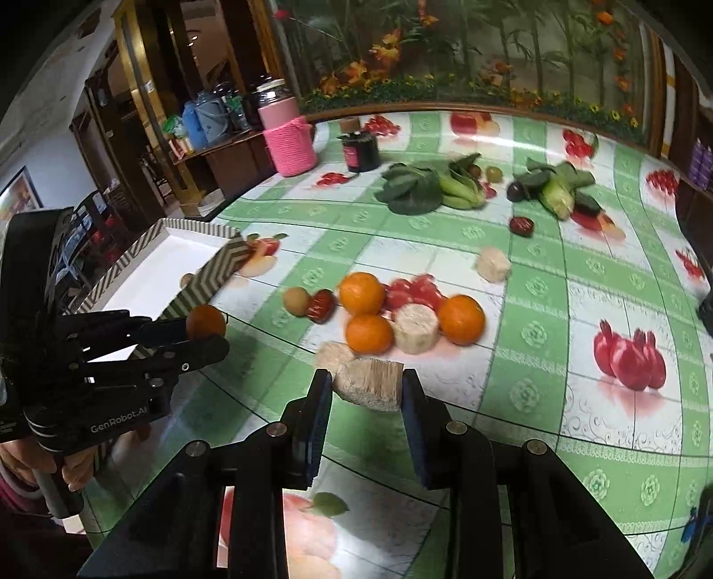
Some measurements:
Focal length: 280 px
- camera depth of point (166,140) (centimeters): 134.7
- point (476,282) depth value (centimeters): 21.1
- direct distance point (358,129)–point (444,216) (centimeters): 21.2
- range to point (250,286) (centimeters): 26.0
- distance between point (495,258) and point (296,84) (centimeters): 146.5
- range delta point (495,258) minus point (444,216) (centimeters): -7.9
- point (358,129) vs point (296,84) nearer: point (358,129)
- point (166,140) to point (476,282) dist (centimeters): 227.0
